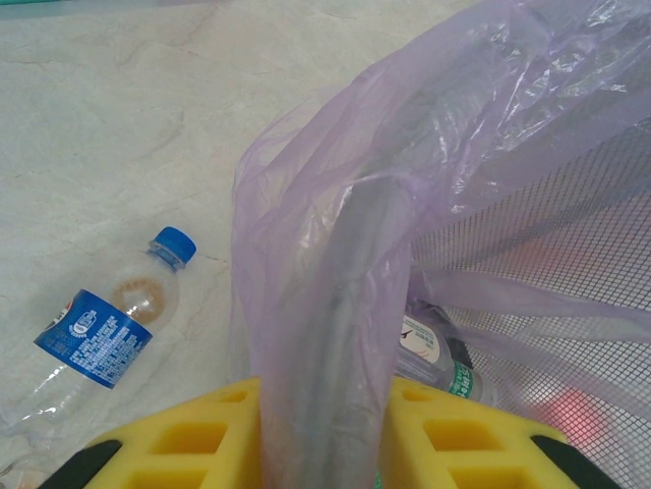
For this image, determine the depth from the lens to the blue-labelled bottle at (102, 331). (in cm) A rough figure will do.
I'd estimate 25 centimeters.
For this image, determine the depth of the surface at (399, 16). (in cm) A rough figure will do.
I'd estimate 49 centimeters.
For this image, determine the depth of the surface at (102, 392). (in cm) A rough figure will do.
I'd estimate 28 centimeters.
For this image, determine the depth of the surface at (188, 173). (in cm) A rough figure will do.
I'd estimate 35 centimeters.
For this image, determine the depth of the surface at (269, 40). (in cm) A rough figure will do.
I'd estimate 42 centimeters.
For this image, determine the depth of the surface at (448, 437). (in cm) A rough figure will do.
I'd estimate 7 centimeters.
